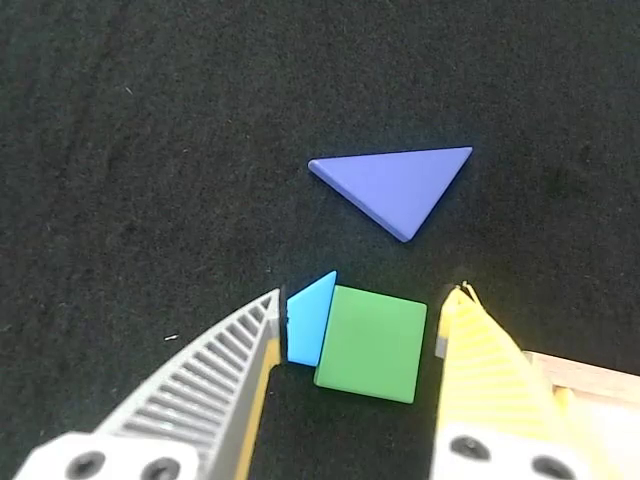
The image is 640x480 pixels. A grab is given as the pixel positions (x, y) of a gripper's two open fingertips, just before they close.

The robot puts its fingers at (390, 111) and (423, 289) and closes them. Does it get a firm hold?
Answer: Yes

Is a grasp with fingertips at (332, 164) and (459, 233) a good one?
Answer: No

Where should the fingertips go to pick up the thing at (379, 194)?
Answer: [[384, 130], [408, 270]]

